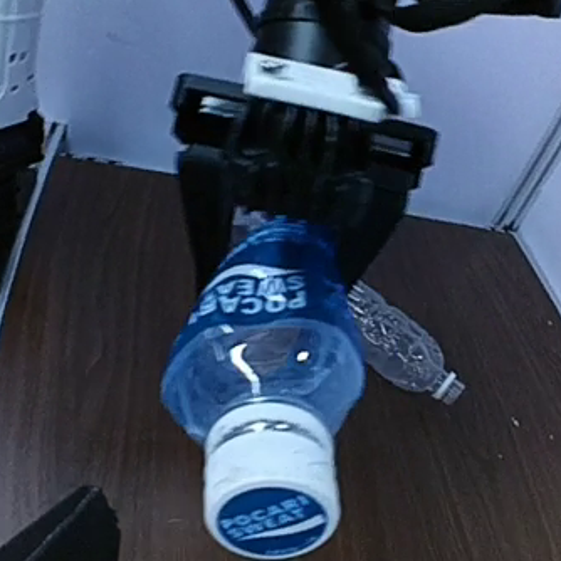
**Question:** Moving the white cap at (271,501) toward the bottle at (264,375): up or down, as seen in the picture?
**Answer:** up

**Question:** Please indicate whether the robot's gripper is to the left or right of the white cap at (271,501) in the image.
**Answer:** right

